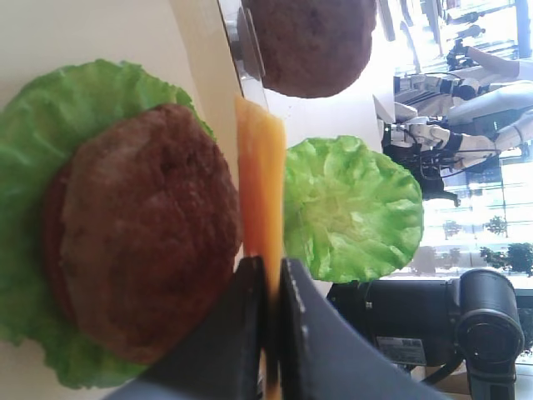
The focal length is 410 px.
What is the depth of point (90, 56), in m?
0.172
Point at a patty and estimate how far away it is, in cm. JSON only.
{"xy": [146, 221], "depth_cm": 13.2}
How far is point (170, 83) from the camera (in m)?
0.210
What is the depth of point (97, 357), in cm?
13.6
